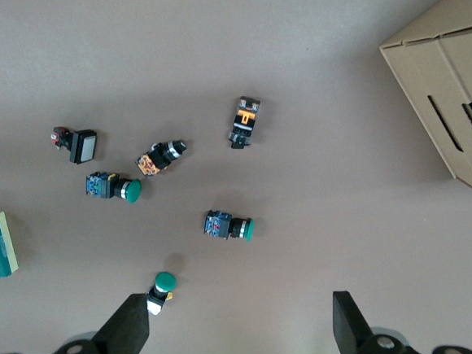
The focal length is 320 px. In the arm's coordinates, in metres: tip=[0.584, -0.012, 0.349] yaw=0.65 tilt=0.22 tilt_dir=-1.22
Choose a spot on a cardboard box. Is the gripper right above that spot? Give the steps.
Cardboard box: pixel (463, 93)
Spot straight below the gripper: (267, 148)
Gap right in the image ~ 0.195 m
Gap up in the image ~ 0.093 m
Image right, in the arm's axes = (cos(yaw), sin(yaw)) = (cos(0.65), sin(0.65)) = (0.796, 0.605)
Image up, in the arm's axes = (-sin(yaw), cos(yaw)) = (-0.605, 0.796)
Move = gap right * image right + gap up * image up = 0.195 * (0.796, 0.605) + 0.093 * (-0.605, 0.796) = (0.099, 0.192) m
Target = tip + move = (0.584, -0.012) + (0.099, 0.192) = (0.683, 0.180) m
Distance to move = sqrt(0.099**2 + 0.192**2) = 0.216 m
Lined up (within 0.02 m)? 0.216 >= 0.02, so no
